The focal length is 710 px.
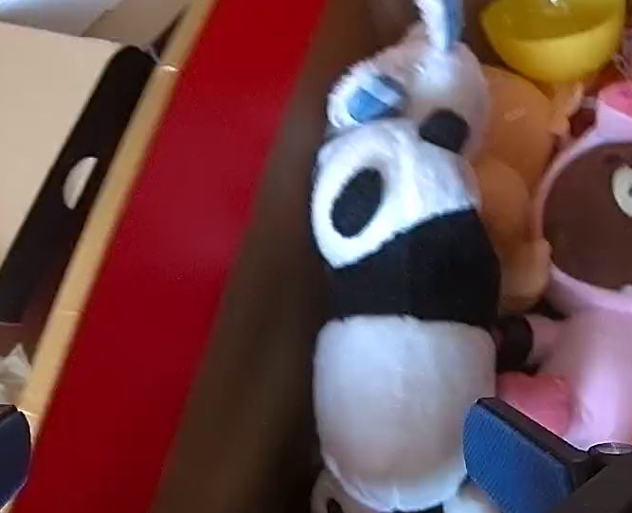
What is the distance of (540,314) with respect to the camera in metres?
0.358

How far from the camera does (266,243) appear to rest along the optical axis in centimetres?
31.0

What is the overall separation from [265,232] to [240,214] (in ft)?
0.068

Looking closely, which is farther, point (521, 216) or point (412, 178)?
point (521, 216)

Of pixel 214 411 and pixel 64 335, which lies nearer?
pixel 64 335

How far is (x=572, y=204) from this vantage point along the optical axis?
0.342 m

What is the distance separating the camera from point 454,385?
10.04 inches

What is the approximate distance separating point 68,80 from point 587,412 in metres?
0.438

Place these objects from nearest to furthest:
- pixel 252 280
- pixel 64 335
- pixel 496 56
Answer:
pixel 64 335
pixel 252 280
pixel 496 56

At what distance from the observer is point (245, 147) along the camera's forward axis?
0.295 meters

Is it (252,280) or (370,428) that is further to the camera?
(252,280)

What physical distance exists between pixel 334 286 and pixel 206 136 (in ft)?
0.256

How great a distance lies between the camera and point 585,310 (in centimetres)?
33.3

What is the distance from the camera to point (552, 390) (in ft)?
0.952

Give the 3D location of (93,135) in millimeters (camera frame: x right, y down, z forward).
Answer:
(-151, -83, 462)

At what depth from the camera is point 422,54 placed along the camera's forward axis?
31.0 centimetres

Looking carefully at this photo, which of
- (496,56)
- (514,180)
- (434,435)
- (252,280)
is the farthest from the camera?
(496,56)

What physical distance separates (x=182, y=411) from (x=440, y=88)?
17.9 centimetres

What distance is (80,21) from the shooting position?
73.9 centimetres

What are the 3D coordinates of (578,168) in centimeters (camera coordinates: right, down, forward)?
(13.8, -4.5, 35.1)

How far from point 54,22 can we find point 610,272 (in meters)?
0.635

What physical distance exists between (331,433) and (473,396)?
55mm

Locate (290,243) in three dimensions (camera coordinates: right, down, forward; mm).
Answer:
(-12, -6, 329)
